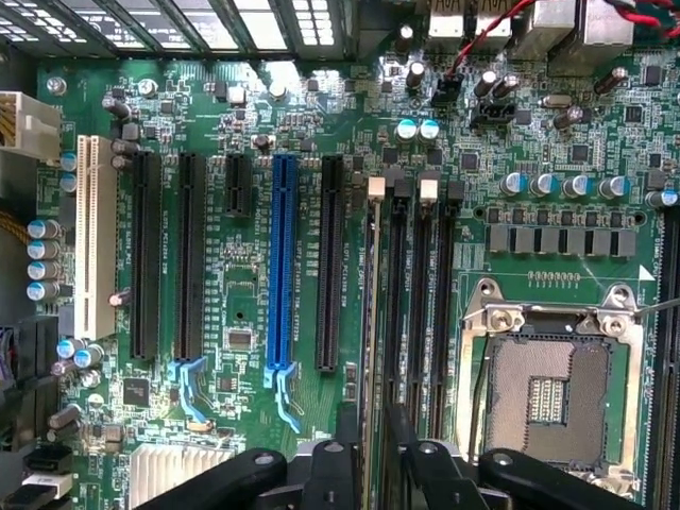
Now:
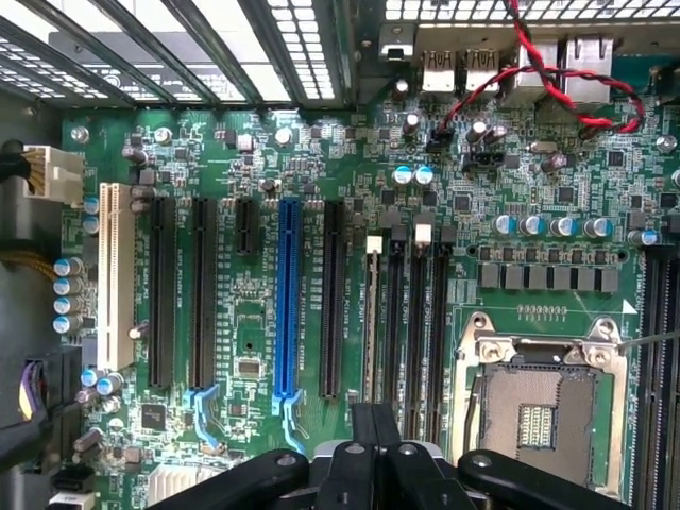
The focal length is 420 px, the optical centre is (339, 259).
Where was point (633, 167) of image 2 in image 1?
[652, 123]
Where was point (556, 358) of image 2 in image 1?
[568, 328]
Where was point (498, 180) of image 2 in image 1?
[508, 136]
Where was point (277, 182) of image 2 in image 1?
[271, 138]
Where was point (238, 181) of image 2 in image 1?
[229, 137]
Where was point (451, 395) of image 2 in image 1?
[456, 368]
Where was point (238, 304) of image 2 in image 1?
[228, 270]
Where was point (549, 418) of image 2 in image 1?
[561, 391]
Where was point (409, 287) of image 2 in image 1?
[412, 251]
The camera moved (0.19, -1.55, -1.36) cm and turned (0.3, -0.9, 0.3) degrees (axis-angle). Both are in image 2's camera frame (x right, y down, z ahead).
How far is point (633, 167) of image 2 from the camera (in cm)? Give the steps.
Same point in image 1: (652, 123)
Lens distortion: small
With the camera's turn undone = (652, 123) rotated by (-0.3, 0.9, -0.3) degrees = (661, 122)
Shift in y = 122 − 167 = -45 px
Pixels from centre = 122 − 259 = -137 px
Depth = (focal length × move down − pixels from centre × move ahead) ÷ shift = (420 × (-1.55) − (-137) × (-1.36)) ÷ (-45) = (-651 − 186.32) ÷ (-45) = -837.32 ÷ (-45) = 18.6 cm
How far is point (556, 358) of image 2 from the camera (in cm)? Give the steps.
Same point in image 1: (568, 328)
Lens distortion: small
With the camera's turn undone = (568, 328) rotated by (-0.3, 0.9, -0.3) degrees = (577, 330)
Shift in y = 330 − 358 = -28 px
Pixels from centre = 330 − 259 = 71 px
Depth = (focal length × move down − pixels from centre × move ahead) ÷ shift = (420 × (-1.55) − 71 × (-1.36)) ÷ (-28) = (-651 − (-96.56)) ÷ (-28) = -554.44 ÷ (-28) = 19.8 cm
